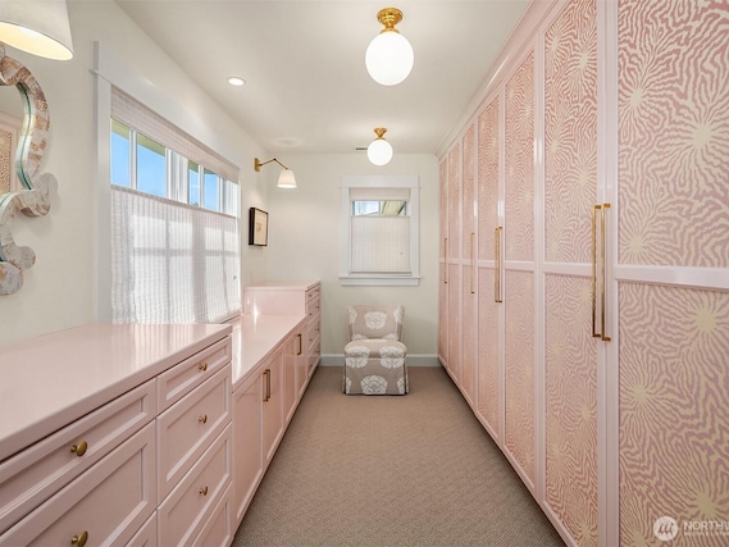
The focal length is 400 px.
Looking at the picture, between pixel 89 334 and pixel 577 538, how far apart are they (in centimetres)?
206

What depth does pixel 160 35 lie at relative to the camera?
222cm

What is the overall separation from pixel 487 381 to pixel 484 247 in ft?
3.11

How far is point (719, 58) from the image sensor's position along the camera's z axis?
0.98 meters

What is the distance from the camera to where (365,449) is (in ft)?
8.99

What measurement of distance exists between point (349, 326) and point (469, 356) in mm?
1538

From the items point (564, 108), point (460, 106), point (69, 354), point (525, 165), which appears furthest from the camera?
point (460, 106)

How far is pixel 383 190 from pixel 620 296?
12.6 feet

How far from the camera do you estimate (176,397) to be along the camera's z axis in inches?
48.4

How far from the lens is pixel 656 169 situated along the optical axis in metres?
1.18

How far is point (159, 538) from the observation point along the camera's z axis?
1.15m

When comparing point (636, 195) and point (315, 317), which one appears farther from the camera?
point (315, 317)

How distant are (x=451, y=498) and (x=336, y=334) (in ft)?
9.46

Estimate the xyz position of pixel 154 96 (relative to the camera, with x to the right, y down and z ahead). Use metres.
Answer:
(-1.15, -0.97, 2.21)

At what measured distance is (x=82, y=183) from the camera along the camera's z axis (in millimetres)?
1697

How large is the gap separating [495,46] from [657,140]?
1550mm

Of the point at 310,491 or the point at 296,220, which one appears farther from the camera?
the point at 296,220

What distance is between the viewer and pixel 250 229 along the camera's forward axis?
4139 millimetres

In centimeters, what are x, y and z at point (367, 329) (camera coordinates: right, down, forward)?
(3, 61, 440)

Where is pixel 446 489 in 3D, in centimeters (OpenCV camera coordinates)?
(46, 121, 227)

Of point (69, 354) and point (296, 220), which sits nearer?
point (69, 354)

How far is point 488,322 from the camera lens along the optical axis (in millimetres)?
2835

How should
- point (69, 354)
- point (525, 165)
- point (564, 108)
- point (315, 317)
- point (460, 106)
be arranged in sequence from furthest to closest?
point (315, 317), point (460, 106), point (525, 165), point (564, 108), point (69, 354)
